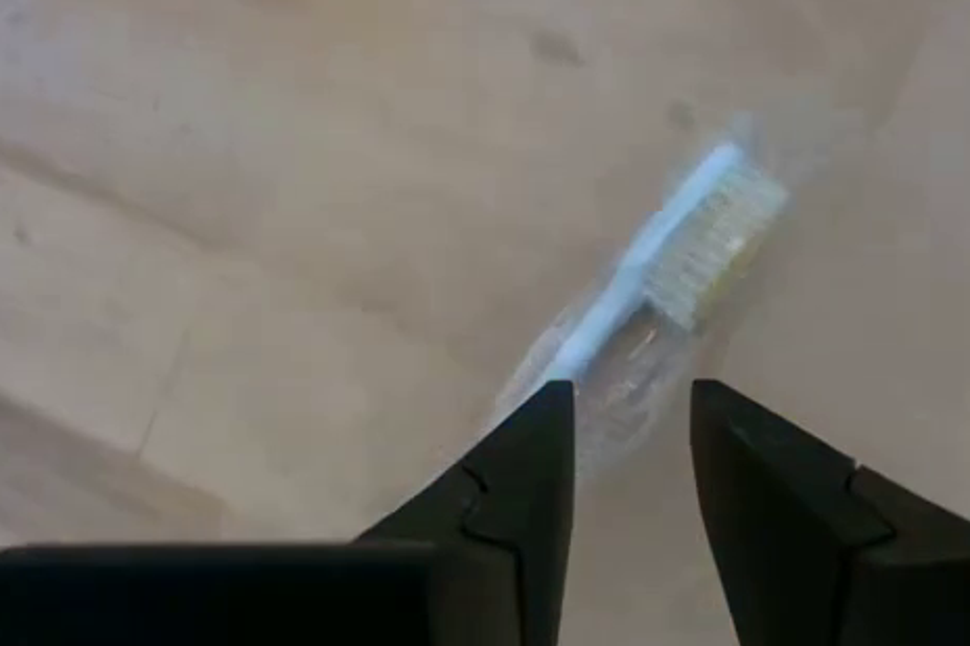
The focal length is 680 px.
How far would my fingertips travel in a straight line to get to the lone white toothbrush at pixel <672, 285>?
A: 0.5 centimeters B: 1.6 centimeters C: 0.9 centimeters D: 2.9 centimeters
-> D
